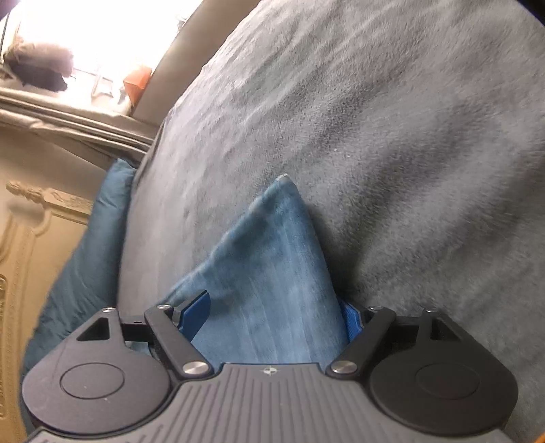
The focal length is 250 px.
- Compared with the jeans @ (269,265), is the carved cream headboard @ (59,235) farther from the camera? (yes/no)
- yes
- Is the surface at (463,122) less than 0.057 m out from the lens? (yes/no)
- no
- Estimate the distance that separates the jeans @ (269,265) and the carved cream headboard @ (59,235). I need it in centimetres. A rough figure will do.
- around 151 cm
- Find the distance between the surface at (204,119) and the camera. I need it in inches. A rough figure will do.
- around 15 in
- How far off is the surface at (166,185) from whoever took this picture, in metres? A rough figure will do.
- around 0.46 m
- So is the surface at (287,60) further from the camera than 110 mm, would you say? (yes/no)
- yes
